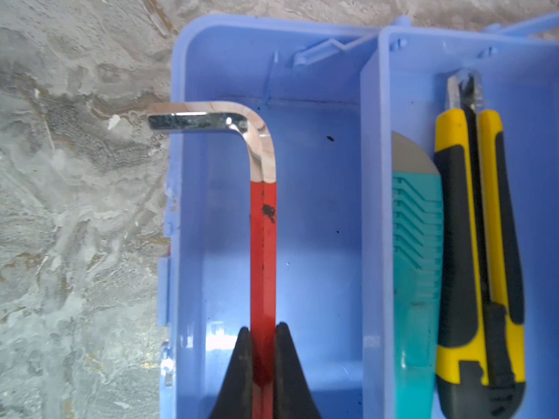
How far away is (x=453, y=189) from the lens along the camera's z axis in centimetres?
12.2

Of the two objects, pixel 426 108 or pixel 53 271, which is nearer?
pixel 426 108

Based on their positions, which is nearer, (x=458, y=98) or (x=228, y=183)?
(x=458, y=98)

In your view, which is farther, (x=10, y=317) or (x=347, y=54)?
(x=10, y=317)

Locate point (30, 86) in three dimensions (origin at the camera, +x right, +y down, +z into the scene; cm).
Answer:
(-19.8, -9.2, 16.5)

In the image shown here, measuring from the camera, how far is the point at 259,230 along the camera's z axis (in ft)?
0.283

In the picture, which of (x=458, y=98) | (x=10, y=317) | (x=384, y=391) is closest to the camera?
(x=384, y=391)

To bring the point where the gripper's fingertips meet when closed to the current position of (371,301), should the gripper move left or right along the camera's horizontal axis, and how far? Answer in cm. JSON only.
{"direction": "right", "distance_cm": 5.3}

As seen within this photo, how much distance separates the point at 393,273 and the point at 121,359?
0.661 feet

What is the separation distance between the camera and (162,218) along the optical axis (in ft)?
0.589

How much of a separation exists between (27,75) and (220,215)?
0.186m

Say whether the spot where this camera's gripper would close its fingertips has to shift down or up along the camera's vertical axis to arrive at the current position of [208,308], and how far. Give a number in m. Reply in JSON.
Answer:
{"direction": "down", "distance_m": 0.024}

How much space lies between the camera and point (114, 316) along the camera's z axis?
0.563 feet

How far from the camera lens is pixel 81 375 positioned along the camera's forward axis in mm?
166

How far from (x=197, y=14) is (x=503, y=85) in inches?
8.49

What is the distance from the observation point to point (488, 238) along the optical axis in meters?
0.124

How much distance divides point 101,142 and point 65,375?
171mm

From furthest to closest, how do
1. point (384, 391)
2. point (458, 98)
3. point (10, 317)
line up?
point (10, 317), point (458, 98), point (384, 391)

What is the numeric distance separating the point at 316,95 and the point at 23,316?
0.277 metres

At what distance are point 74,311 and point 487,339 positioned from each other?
0.848ft

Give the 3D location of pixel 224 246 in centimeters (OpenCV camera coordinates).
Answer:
(-4.6, 2.8, 18.4)

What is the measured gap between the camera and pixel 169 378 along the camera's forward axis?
11.0cm

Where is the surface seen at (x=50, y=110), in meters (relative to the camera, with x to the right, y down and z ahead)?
(-0.182, -0.074, 0.167)

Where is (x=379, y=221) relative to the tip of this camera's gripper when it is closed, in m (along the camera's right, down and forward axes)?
(0.053, -0.044, 0.011)

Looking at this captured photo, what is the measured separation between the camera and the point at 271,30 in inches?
4.92

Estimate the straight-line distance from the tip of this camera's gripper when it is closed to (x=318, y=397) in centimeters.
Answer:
14.3

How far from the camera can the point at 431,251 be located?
0.386 ft
